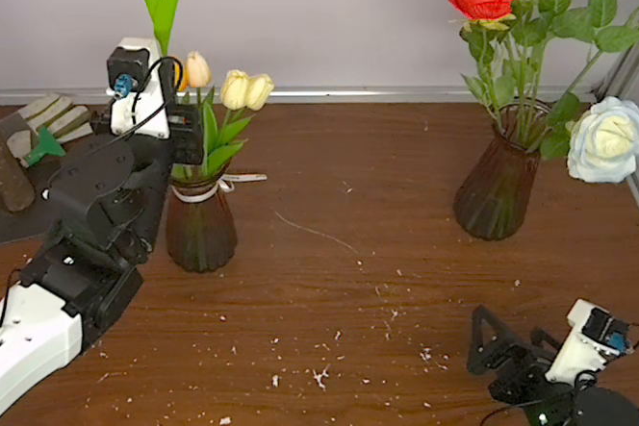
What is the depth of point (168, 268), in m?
1.009
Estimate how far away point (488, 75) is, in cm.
86.7
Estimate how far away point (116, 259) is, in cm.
58.0
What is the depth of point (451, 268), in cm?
101.1
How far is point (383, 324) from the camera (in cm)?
95.7
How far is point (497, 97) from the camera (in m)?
0.883
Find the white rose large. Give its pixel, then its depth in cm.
(602, 146), 70.6 cm
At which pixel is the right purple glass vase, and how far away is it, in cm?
(495, 193), 97.5 cm
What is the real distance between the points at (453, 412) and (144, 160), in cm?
54.0
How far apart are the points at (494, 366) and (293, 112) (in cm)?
59.1
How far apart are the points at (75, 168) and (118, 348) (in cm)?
46.6
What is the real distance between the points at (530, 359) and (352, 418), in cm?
25.0
